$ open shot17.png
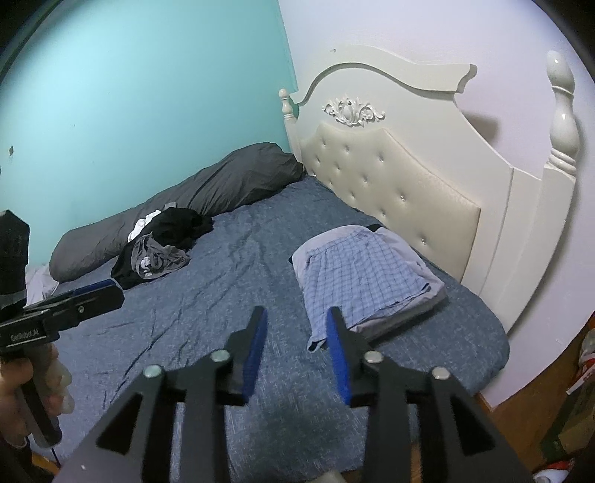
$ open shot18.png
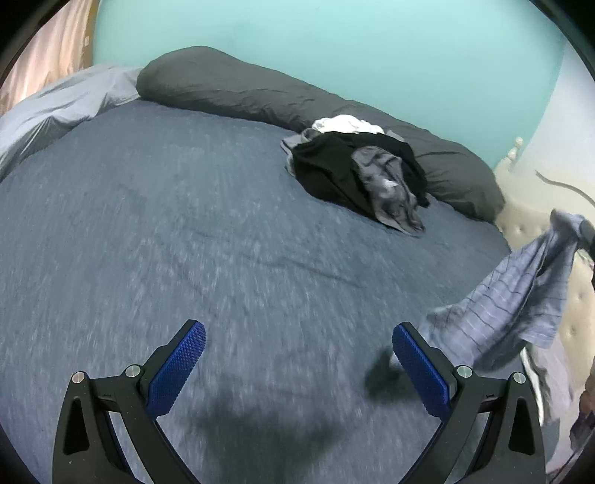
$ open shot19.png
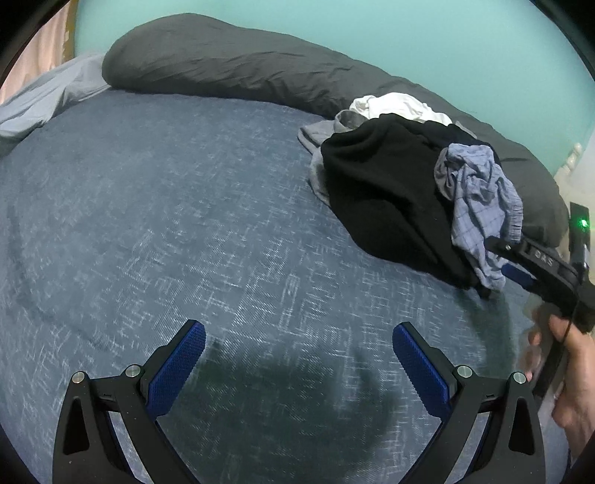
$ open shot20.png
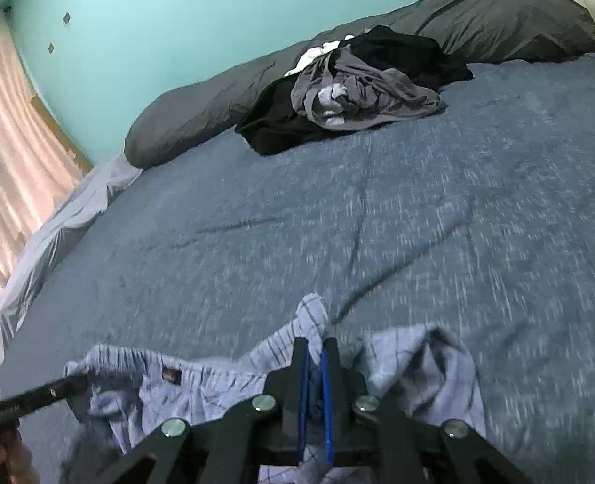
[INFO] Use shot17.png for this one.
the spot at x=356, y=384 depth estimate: 0.071 metres
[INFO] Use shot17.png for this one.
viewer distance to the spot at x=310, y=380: 0.407 metres
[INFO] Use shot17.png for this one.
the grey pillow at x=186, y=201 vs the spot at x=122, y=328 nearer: The spot at x=122, y=328
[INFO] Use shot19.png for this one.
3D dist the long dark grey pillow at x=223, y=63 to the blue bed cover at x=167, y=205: 0.411 metres
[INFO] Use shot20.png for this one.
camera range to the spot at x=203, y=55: 1.033 metres
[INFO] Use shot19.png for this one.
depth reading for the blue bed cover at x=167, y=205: 0.207 metres
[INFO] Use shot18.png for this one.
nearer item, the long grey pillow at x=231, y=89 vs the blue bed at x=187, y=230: The blue bed
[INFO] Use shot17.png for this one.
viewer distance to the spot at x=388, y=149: 0.575 metres
